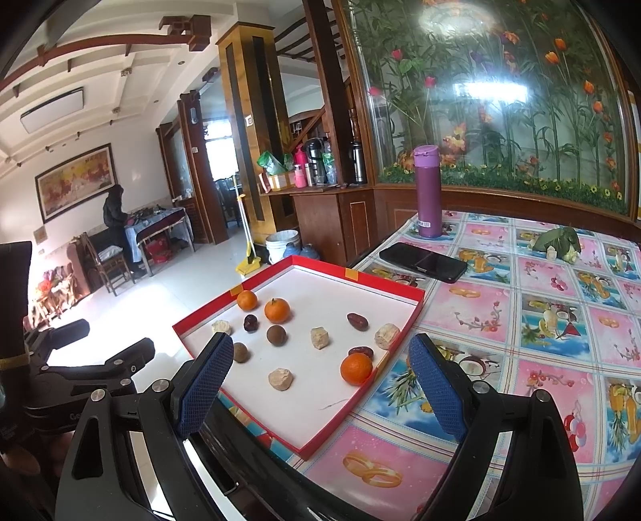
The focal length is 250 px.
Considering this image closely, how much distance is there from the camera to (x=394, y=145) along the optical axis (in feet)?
4.573

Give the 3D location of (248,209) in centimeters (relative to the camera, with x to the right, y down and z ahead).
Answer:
(-71.0, -58.8, 239.8)

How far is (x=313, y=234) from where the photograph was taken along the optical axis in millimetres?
1857

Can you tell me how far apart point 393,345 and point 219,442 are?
0.205 m

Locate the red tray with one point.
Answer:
[405, 325]

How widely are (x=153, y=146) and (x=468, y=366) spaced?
5576 millimetres

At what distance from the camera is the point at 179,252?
3613 mm

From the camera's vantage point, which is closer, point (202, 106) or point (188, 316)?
point (188, 316)

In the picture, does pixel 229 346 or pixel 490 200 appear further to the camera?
pixel 490 200

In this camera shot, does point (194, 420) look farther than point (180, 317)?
No

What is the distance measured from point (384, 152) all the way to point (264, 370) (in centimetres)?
155.7

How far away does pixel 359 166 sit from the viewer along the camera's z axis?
1608 millimetres

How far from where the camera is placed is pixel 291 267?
473 mm

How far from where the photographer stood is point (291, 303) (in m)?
0.375

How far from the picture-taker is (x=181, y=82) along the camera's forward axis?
2.494 m

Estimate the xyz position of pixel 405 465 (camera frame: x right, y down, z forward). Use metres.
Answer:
(0.071, 0.162, 0.144)

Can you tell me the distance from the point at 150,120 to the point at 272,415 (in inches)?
221.34

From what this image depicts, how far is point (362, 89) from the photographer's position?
1275mm
